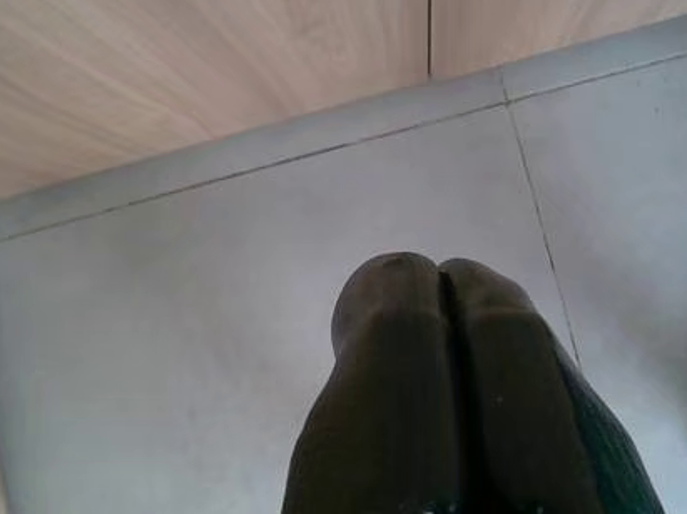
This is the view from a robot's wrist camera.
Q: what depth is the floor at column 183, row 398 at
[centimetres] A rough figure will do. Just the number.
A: 70
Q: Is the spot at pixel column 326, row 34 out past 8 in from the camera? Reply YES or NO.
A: YES
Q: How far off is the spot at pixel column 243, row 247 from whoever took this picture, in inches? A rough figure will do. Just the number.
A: 27
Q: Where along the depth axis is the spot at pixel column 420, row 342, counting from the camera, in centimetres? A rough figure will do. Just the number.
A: 7
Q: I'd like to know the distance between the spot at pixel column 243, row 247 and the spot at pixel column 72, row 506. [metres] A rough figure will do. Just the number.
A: 0.32
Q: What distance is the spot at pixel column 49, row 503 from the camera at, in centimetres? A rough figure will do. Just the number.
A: 72
